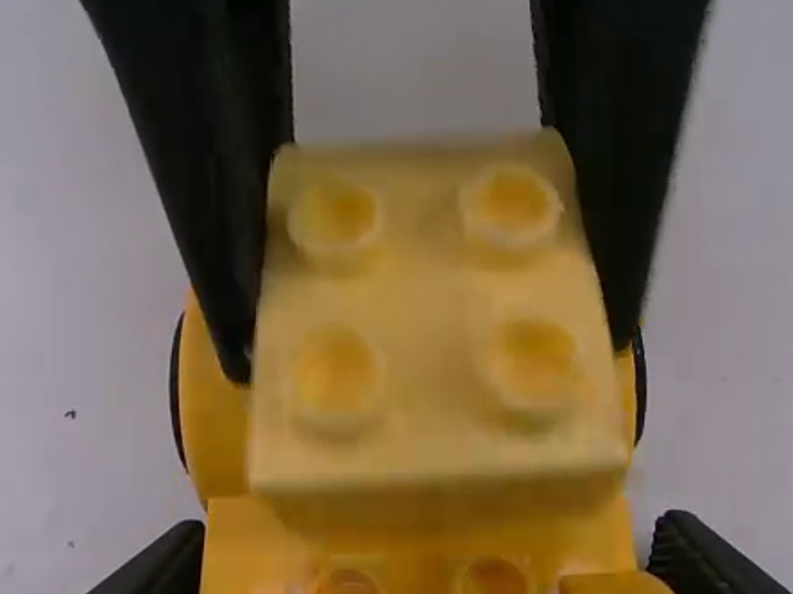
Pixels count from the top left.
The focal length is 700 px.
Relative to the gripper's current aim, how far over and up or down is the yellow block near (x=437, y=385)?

Jog 0mm to the right and 36mm up.

